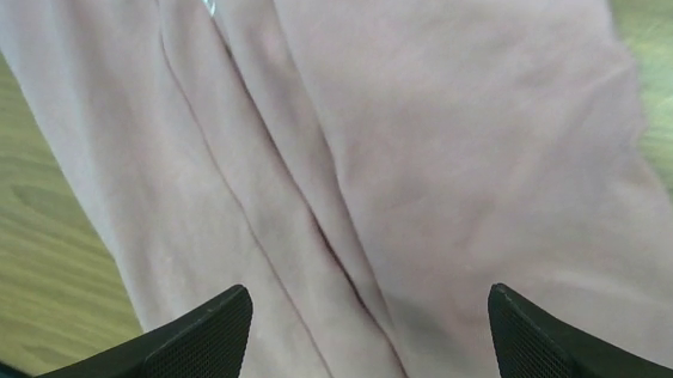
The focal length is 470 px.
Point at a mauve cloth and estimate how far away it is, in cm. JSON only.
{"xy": [391, 129], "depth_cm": 18.2}
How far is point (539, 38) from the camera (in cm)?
16.2
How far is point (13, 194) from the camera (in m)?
0.245
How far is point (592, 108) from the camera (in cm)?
16.2
